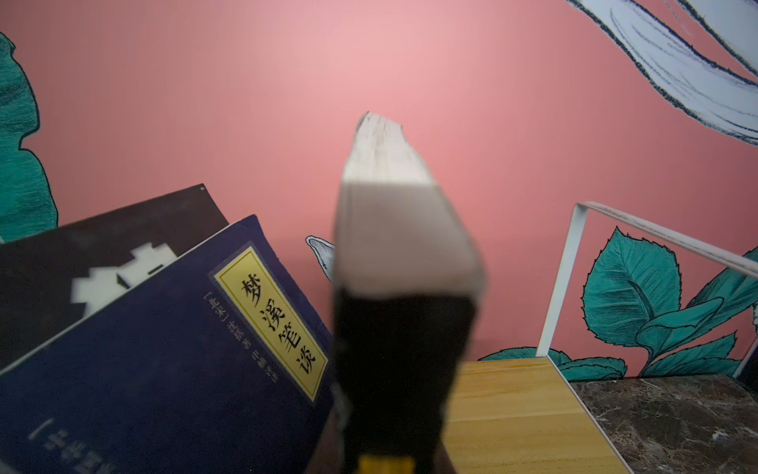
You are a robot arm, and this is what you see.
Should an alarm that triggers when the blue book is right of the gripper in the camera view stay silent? yes
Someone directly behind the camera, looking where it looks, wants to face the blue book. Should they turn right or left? left
